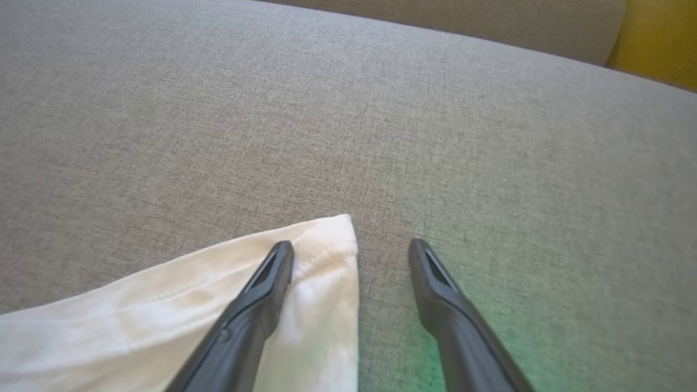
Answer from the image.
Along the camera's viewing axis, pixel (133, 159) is 14.9 cm out.
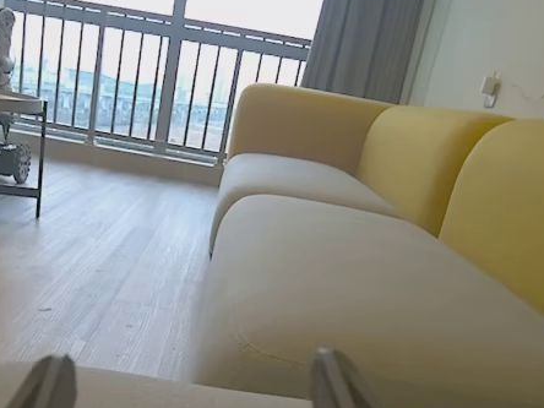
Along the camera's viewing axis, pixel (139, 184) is 314.0 cm out.
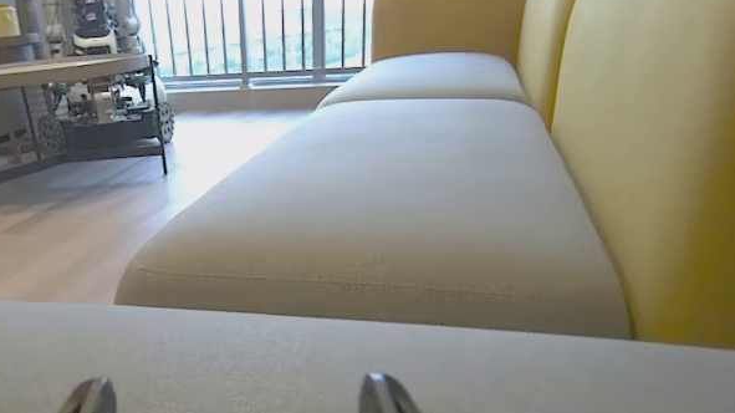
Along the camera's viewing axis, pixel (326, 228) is 75.0 cm out.
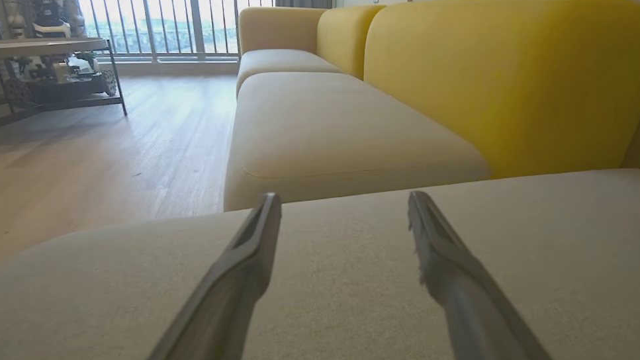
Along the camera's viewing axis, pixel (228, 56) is 326.4 cm out.
